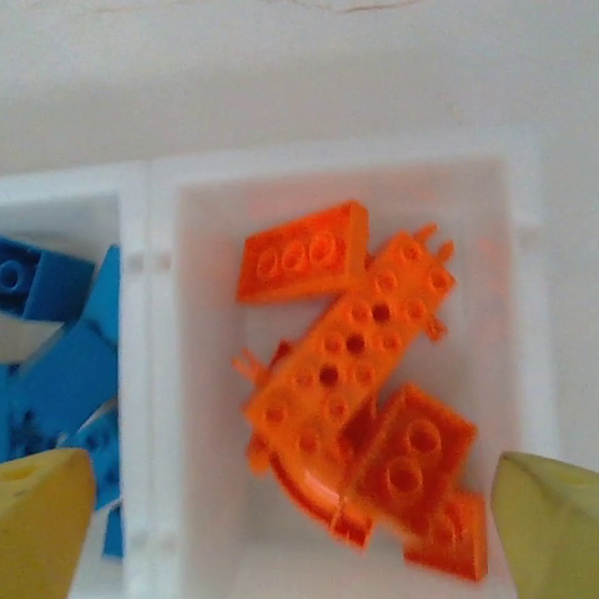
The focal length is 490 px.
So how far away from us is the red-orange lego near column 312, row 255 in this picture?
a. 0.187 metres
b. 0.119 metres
a
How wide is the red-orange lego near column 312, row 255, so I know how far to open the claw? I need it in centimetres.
3.0 centimetres
